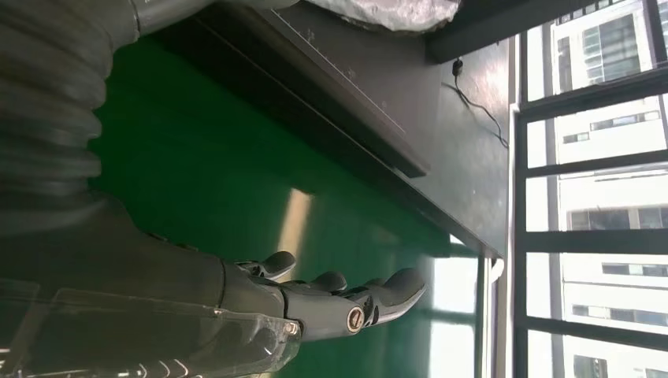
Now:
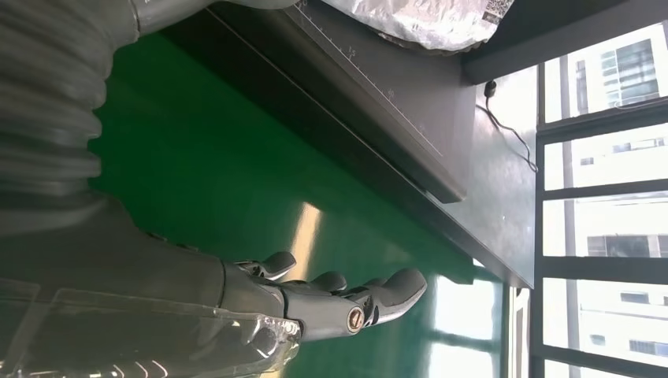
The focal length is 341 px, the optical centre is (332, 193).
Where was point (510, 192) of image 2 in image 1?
[481, 168]
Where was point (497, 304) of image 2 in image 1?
[473, 275]
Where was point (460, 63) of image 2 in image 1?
[424, 42]
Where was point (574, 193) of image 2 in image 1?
[556, 169]
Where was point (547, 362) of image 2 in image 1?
[530, 332]
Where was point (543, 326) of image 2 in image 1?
[527, 298]
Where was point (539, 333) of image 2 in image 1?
[523, 305]
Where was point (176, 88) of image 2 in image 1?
[146, 74]
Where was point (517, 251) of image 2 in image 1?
[489, 224]
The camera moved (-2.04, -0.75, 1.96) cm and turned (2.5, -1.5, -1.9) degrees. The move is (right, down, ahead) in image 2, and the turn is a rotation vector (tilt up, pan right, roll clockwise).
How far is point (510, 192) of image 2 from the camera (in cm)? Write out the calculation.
Same point in image 1: (481, 168)
Lens distortion: small
With the camera's turn undone = (481, 168) rotated by (-2.5, 1.5, 1.9) degrees = (492, 188)
Parallax in x = 492 - 510 = -18 px
Pixels from centre = 492 - 332 = 160 px
Depth = (focal length · move right - pixels from centre · move ahead) / parallax = (341 · (-2.04) - 160 · 1.96) / (-18) = (-695.64 - 313.6) / (-18) = -1009.24 / (-18) = 56.1 cm
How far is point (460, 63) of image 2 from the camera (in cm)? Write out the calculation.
Same point in image 1: (424, 42)
Lens distortion: small
With the camera's turn undone = (424, 42) rotated by (-2.5, 1.5, 1.9) degrees = (437, 62)
Parallax in x = 437 - 460 = -23 px
Pixels from centre = 437 - 332 = 105 px
Depth = (focal length · move right - pixels from centre · move ahead) / parallax = (341 · (-2.04) - 105 · 1.96) / (-23) = (-695.64 - 205.8) / (-23) = -901.44 / (-23) = 39.2 cm
